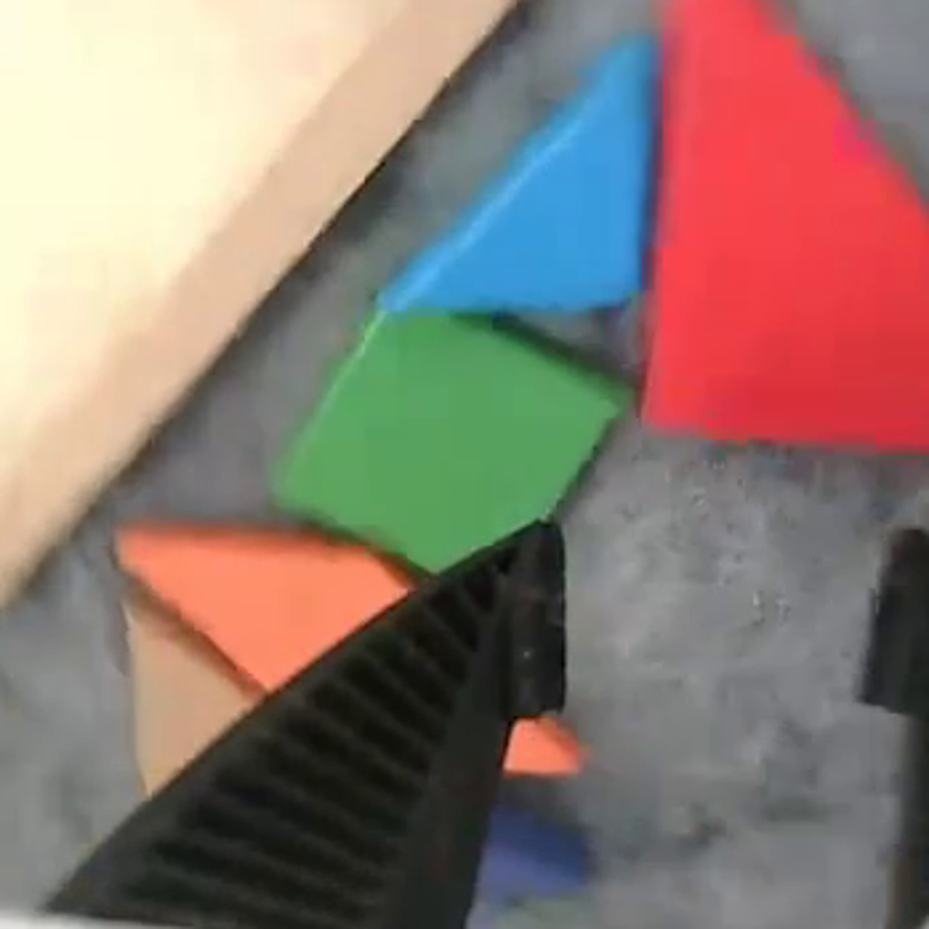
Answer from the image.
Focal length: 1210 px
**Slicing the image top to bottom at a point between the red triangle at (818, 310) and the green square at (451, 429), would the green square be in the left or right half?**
left

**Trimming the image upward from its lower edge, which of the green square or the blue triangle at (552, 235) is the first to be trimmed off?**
the green square

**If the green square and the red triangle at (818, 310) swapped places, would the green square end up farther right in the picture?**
yes

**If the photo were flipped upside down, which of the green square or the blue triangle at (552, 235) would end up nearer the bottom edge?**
the blue triangle

